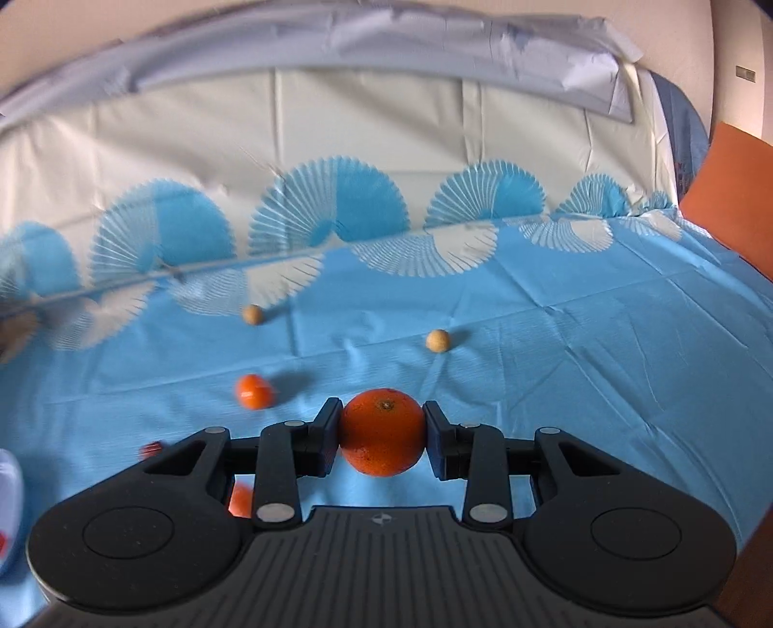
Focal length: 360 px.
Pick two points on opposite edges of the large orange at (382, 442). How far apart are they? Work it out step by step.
Actual size ~ 3.3 cm
Endpoints: (382, 388), (382, 476)
Size in the image = 476 - 388 = 88 px
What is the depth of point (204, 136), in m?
0.458
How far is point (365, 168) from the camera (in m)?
0.551
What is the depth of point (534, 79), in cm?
52.6
